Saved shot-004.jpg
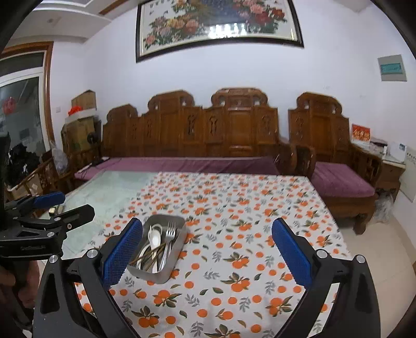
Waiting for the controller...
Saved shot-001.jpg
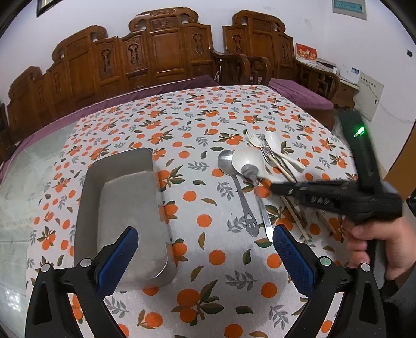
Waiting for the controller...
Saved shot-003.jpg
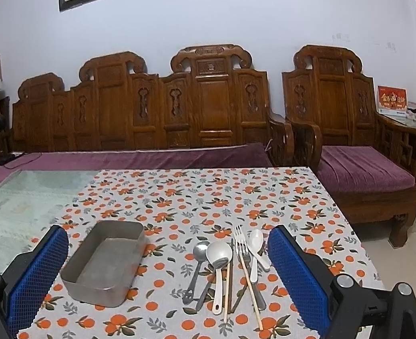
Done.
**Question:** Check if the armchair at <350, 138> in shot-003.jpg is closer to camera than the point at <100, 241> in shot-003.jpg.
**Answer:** no

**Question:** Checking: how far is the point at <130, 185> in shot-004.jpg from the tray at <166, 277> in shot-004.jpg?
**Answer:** 23.8 in

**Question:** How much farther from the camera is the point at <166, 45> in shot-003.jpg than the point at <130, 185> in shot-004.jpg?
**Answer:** 26.5 in

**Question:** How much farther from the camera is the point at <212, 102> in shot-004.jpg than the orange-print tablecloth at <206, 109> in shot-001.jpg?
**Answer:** 35.9 in

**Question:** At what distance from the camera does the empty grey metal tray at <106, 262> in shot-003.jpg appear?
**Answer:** 18.5 in

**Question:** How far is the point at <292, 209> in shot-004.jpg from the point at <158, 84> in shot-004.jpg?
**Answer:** 65.4 in

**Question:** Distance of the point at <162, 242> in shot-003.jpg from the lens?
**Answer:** 21.5 in

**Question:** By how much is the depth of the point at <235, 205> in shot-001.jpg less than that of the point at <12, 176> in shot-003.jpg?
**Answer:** 26.5 in

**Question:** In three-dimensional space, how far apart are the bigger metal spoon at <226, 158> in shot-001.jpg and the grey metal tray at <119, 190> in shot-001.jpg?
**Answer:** 7.8 in

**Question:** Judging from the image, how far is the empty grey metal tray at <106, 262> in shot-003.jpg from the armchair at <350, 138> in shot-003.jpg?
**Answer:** 61.8 in

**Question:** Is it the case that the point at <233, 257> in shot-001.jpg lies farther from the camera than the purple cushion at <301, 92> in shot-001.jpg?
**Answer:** no

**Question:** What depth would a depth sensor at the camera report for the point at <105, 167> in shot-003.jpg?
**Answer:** 50.9 in

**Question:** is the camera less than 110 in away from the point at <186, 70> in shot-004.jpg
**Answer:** yes

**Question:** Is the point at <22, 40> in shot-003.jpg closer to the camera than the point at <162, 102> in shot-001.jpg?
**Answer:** no

